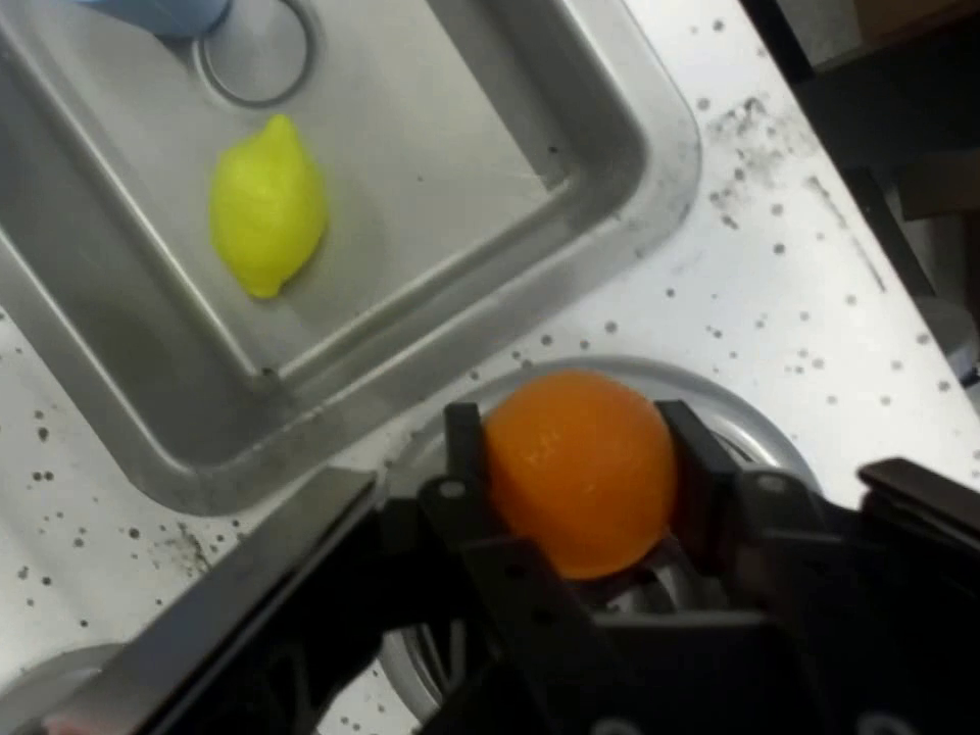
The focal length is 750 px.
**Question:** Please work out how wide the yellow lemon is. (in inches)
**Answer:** 1.8 inches

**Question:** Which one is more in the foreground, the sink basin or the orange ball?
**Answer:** The orange ball

